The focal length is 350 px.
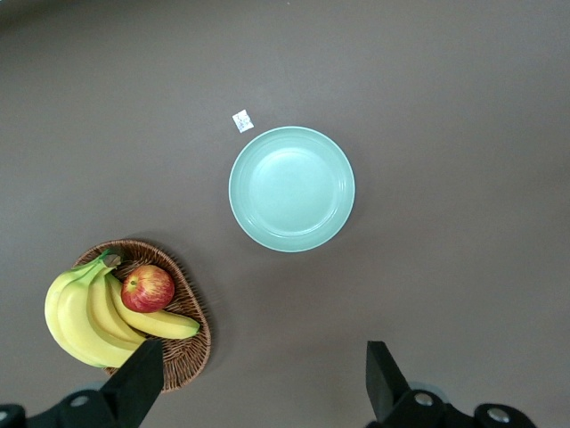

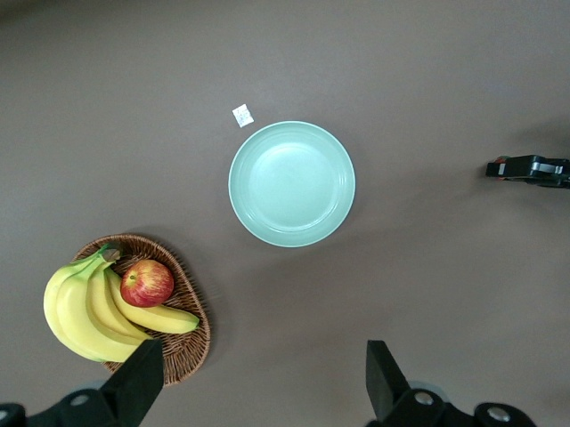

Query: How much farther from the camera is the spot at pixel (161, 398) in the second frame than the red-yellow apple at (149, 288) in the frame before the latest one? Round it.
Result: 11 centimeters
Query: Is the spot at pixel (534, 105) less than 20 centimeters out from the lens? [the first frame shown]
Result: no
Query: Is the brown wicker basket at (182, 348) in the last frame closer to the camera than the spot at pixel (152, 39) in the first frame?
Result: no
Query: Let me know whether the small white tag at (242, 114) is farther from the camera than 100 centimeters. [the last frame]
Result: no
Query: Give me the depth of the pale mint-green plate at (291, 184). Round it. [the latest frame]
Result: 56 centimeters
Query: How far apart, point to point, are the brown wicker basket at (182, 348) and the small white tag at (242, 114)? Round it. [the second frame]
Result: 41 centimeters
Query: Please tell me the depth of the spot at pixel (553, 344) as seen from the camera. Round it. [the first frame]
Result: 61 centimeters
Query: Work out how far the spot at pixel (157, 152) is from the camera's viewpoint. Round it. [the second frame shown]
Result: 55 centimeters
